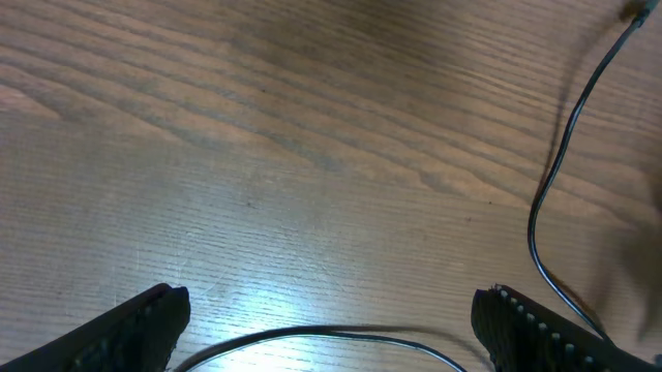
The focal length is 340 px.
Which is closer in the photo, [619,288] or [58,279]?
[58,279]

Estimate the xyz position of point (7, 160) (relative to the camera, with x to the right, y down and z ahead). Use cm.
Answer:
(-20.2, -1.6, 20.6)

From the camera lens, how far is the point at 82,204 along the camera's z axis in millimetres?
216

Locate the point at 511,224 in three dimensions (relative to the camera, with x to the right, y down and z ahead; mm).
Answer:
(143, 31, 269)

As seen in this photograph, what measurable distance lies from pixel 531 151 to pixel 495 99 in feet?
0.169

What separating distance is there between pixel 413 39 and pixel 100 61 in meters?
0.207

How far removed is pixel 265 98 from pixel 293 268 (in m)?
0.121

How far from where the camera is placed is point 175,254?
0.752 ft

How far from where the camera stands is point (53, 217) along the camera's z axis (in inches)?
8.42

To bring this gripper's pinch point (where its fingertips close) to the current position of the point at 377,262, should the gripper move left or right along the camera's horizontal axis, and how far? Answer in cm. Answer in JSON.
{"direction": "right", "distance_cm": 3.4}

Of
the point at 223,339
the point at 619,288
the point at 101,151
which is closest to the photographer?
the point at 101,151

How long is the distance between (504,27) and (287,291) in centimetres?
25.4

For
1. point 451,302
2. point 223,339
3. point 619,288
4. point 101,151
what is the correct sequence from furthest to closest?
point 619,288, point 451,302, point 223,339, point 101,151

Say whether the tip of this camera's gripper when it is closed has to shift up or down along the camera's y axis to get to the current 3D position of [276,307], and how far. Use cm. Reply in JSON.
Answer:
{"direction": "down", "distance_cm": 5.5}

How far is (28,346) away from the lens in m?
0.220

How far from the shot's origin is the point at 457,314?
0.270 metres

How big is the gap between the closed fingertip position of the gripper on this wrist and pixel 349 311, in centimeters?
17.1

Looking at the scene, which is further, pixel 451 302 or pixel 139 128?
pixel 451 302

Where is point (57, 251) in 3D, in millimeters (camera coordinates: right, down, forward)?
(-180, 43, 217)

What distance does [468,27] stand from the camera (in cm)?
24.5

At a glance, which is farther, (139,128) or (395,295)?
(395,295)

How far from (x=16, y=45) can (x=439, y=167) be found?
0.933ft

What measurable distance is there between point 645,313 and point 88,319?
45.6 centimetres

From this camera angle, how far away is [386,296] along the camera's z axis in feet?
0.847

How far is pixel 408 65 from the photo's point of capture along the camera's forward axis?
0.241 meters

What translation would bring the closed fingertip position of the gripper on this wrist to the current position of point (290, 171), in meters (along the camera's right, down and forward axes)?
(-0.029, -0.044, 0.140)

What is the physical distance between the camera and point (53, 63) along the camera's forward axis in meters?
0.204
